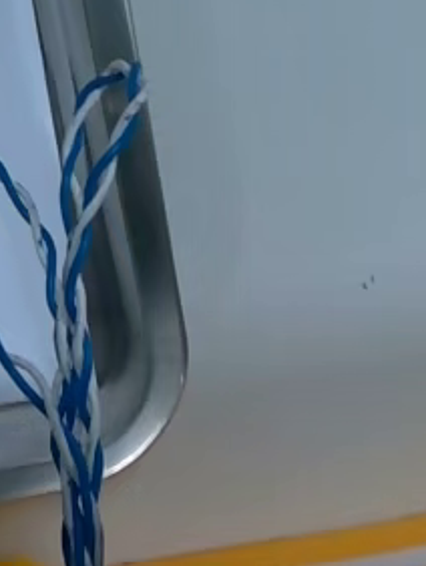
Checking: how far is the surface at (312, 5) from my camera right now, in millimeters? 250
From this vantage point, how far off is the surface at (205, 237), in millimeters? 257
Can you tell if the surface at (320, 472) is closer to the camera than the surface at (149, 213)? no
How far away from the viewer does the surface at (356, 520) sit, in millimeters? 287
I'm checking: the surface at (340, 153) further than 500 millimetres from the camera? no
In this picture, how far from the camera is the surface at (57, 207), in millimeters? 241
